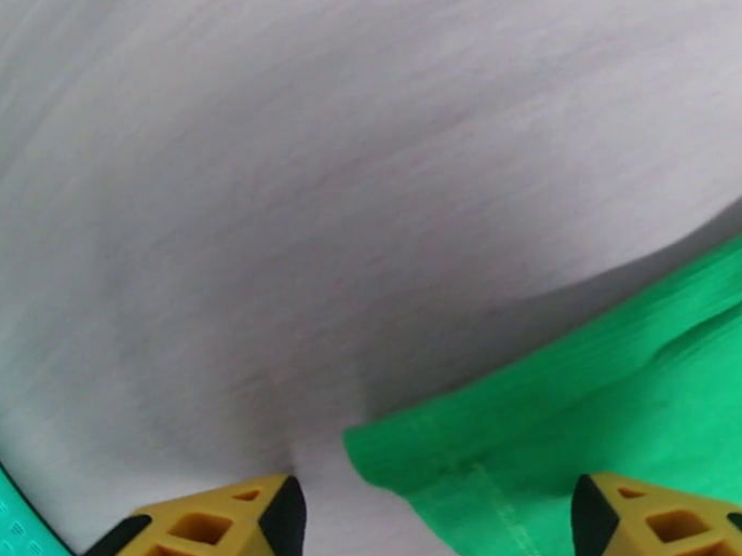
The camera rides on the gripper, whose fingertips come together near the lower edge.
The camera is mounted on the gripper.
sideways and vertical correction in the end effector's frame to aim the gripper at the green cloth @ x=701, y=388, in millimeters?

right: 60 mm, up: 25 mm

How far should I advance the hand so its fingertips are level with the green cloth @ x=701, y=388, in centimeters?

0.8 cm

